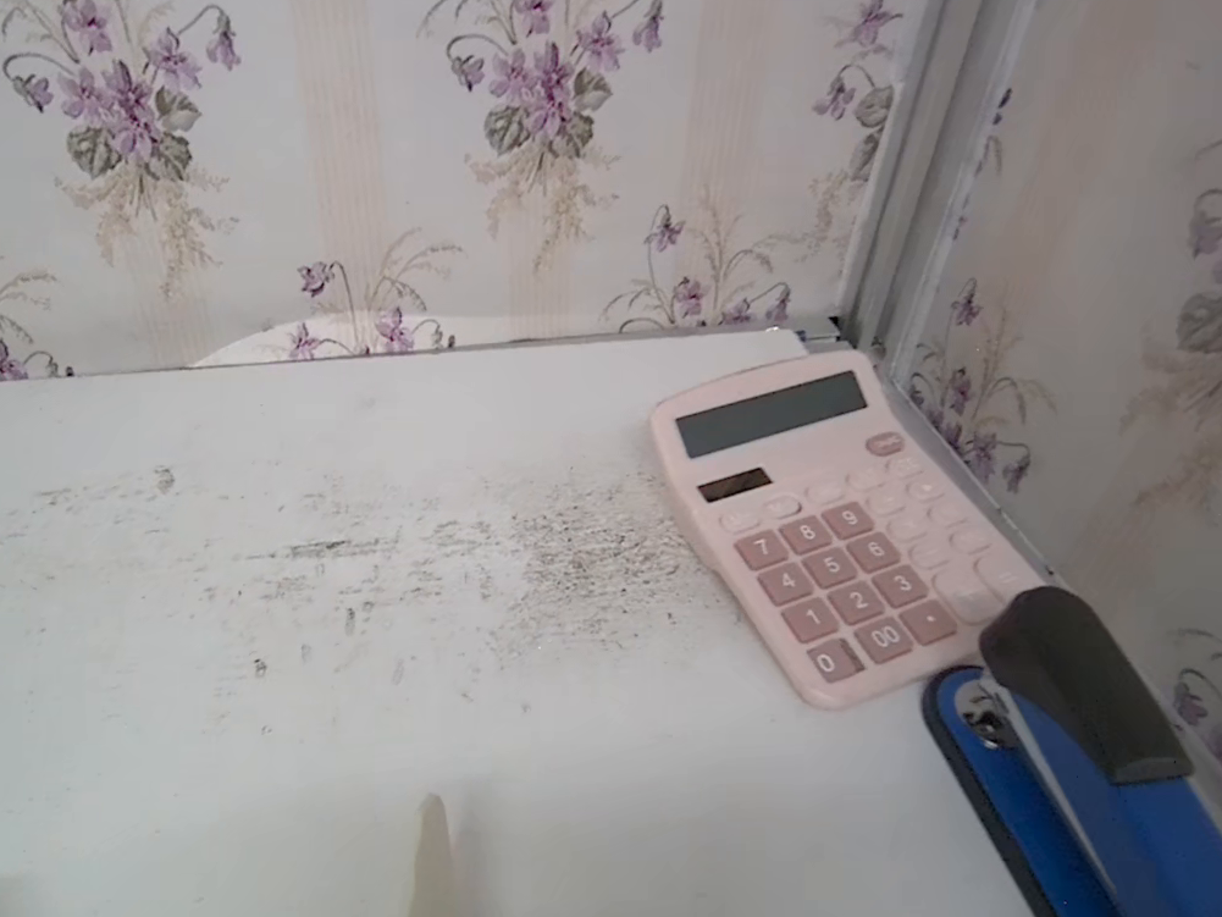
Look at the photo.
Is the pink calculator narrow enough to fit between gripper fingers that open to 60 millimetres? No.
in the frame, does the blue stapler sit left or right of the pink calculator? Right.
For reaching the blue stapler, does the pink calculator go up or down in the picture? Down.
